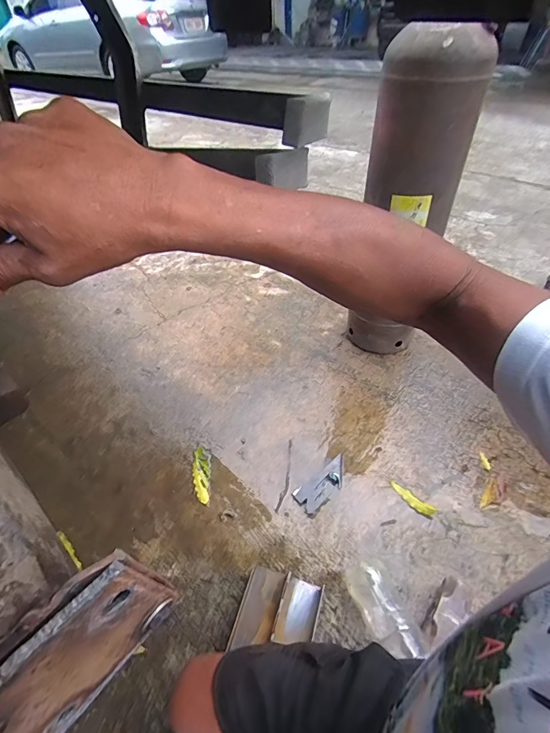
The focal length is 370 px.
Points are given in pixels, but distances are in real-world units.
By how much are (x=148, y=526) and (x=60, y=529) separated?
225 mm

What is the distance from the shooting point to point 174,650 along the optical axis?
72.9 cm

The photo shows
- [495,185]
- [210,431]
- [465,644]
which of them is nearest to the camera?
[465,644]

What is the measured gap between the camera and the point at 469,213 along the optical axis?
6.409 feet

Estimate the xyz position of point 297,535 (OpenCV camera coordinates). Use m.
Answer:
(0.054, 0.398, 0.878)

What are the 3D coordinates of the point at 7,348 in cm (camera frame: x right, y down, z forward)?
(-107.4, -7.1, 149.8)

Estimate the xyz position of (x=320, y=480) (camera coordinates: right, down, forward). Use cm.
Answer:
(11.7, 29.5, 96.4)

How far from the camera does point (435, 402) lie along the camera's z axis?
1141mm

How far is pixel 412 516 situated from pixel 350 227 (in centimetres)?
83.3

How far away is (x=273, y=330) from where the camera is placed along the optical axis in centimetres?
144.1

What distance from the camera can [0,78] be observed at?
1.123 meters

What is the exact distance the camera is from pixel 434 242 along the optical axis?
0.939ft

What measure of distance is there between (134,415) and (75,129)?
41.42 inches

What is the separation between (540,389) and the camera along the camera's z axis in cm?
23.9

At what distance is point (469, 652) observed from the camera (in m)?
0.260

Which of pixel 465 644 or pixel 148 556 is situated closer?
pixel 465 644

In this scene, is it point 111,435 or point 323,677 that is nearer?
point 323,677

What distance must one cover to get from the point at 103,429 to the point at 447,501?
3.216 feet

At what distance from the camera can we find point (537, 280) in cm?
148.2

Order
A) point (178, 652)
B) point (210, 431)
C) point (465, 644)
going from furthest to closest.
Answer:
1. point (210, 431)
2. point (178, 652)
3. point (465, 644)

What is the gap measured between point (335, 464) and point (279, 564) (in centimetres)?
28.0

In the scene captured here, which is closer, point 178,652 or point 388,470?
point 178,652

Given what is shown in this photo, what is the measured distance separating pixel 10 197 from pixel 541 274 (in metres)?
1.804
